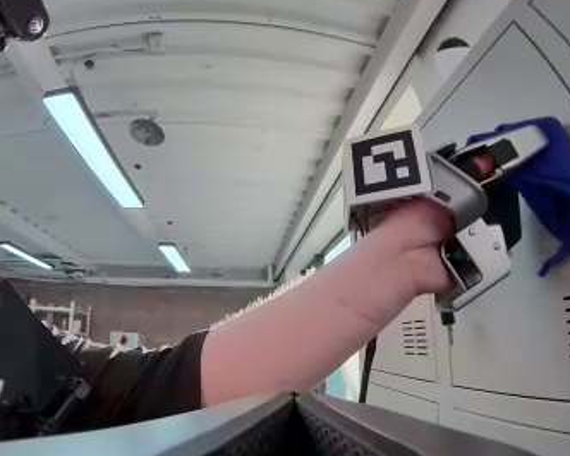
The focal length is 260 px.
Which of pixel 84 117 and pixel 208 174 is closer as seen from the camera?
pixel 84 117

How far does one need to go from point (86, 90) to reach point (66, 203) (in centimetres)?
170.1

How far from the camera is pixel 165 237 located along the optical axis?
3.48 meters

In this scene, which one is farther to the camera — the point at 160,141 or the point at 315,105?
the point at 315,105

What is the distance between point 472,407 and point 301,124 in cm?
184.7

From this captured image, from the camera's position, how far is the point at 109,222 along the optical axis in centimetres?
291.9

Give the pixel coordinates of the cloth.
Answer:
[557,186]

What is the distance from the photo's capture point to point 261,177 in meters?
2.37

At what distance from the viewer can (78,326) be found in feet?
11.61

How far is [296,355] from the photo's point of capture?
19.3 cm

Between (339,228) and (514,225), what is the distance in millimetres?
2587

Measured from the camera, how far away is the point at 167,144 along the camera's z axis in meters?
1.93

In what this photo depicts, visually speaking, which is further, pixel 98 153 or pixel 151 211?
pixel 151 211

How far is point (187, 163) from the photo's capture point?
7.029 ft

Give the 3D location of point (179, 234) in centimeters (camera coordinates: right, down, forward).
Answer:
(-140.9, 5.5, 337.6)

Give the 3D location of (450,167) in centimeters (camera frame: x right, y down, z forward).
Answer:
(11.9, -4.8, 17.0)

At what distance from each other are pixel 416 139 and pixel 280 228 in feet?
10.28

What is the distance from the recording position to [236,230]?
3.32 m
